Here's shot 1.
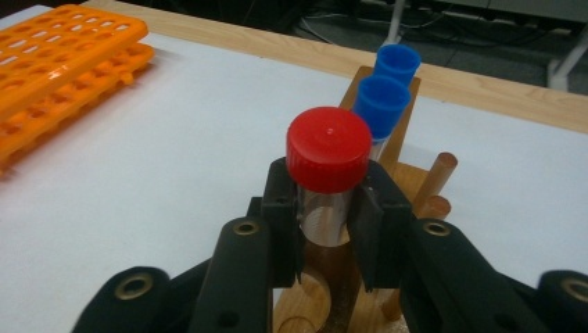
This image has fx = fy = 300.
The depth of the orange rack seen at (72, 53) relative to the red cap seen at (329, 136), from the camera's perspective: farther.
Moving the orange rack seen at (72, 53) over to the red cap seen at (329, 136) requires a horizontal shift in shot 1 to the right.
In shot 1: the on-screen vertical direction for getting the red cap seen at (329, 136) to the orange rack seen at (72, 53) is up
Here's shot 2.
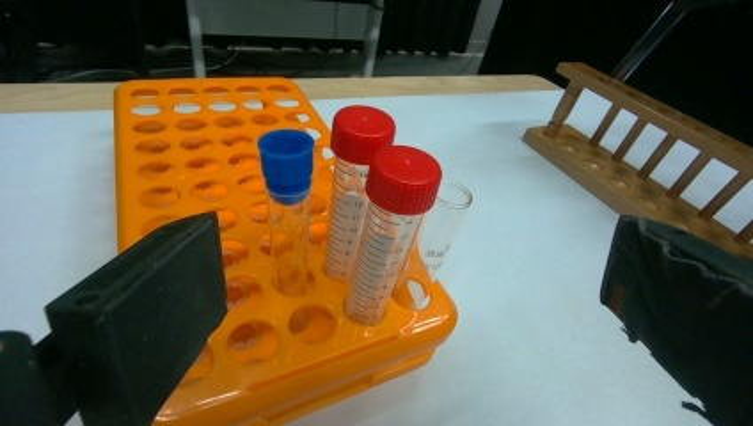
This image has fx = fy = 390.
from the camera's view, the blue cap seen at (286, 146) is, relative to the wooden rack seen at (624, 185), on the left.
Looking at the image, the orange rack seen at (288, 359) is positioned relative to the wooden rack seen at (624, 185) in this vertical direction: down.
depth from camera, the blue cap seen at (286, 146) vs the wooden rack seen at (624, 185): closer
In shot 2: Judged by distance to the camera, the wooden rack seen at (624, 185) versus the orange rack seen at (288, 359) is farther.
